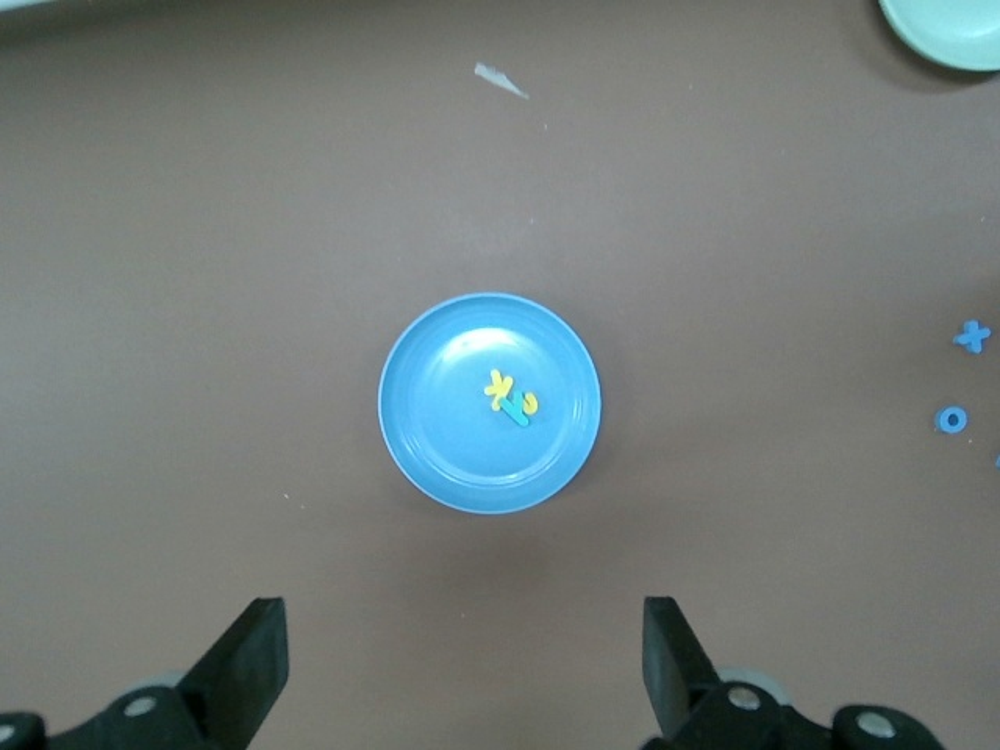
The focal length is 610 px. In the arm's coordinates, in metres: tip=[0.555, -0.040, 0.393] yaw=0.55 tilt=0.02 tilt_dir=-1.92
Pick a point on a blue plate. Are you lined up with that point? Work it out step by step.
Blue plate: at (488, 389)
Where the gripper would land: (501, 406)
Gap right in the picture ≈ -0.012 m
Gap up in the picture ≈ 0.015 m
Picture right, in the arm's axes = (cos(yaw), sin(yaw)) = (cos(0.55), sin(0.55)) = (0.853, 0.523)
Picture up, in the arm's axes = (-sin(yaw), cos(yaw)) = (-0.523, 0.853)
Move = gap right · picture right + gap up · picture up = -0.012 · (0.853, 0.523) + 0.015 · (-0.523, 0.853) = (-0.018, 0.007) m
Target = tip + move = (0.555, -0.040) + (-0.018, 0.007) = (0.537, -0.033) m
Length of the move = √((-0.018)² + 0.007²) = 0.019 m
Lined up (within 0.02 m)? 0.019 < 0.02, so yes
